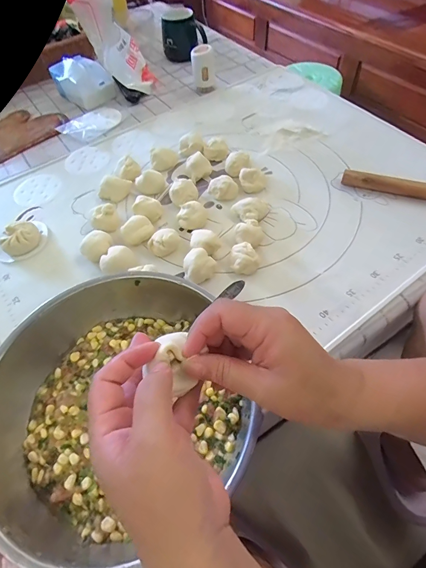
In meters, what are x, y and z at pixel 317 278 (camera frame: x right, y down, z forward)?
(0.146, -0.007, 0.455)

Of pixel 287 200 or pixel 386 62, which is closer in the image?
pixel 287 200

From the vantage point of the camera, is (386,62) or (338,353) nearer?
(338,353)

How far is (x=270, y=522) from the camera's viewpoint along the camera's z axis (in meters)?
0.670

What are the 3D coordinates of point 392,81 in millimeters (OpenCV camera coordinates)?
(654, -736, 1181)

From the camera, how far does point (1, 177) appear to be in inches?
24.59

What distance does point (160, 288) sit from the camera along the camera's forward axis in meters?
0.388

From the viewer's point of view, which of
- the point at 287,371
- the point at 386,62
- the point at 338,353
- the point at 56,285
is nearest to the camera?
the point at 287,371

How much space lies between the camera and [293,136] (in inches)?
25.27

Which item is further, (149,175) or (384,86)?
(384,86)

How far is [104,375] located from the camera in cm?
21.1

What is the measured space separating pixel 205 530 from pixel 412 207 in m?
0.542

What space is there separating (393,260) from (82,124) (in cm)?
65.7

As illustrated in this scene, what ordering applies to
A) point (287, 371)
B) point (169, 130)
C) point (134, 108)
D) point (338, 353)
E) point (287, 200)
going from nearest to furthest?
point (287, 371), point (338, 353), point (287, 200), point (169, 130), point (134, 108)

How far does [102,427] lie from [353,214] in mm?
477

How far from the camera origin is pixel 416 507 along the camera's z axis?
1.960 ft

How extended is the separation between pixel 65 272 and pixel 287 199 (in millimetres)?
376

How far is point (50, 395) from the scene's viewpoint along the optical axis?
1.192 ft

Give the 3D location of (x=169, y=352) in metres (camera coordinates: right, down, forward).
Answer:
(-0.030, 0.048, 0.224)

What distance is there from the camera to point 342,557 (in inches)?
24.95

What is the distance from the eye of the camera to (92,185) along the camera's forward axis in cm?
59.7

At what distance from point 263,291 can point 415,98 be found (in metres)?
1.144

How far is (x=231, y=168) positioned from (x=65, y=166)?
1.082ft
